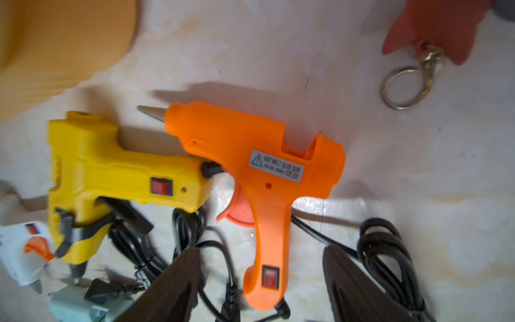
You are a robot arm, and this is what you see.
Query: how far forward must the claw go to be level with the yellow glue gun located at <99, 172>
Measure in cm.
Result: 4.0 centimeters.
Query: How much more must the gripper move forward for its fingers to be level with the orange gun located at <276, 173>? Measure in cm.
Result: 2.0 centimeters.
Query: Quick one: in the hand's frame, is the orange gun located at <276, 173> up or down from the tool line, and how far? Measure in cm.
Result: 3.9 centimeters up.
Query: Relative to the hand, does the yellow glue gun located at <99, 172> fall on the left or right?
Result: Left.
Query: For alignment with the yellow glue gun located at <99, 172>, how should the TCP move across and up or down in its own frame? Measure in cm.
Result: 10.7 centimeters to the left and 2.7 centimeters up.
